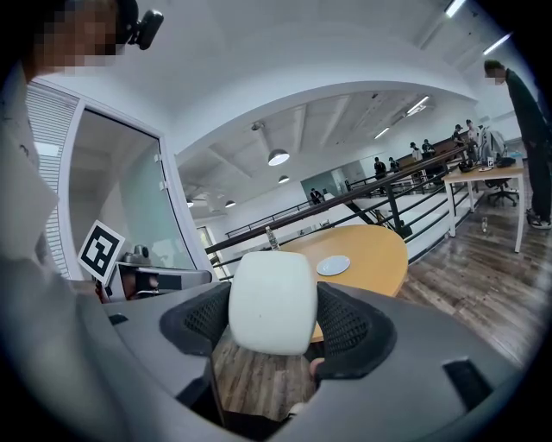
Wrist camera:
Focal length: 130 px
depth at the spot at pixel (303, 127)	413 cm
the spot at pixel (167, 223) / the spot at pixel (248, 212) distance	571 cm
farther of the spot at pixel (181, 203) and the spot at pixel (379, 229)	The spot at pixel (181, 203)
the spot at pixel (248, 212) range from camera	668 cm
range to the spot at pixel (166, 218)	100 cm
